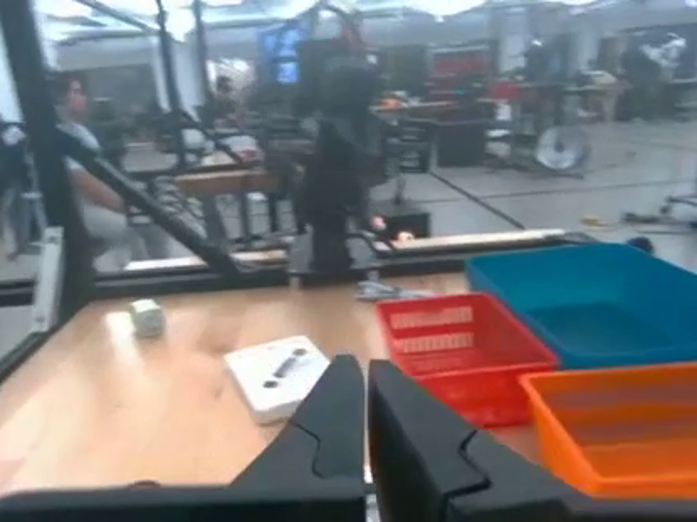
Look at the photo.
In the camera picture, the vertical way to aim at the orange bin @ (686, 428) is down.
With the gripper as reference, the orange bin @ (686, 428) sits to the right.
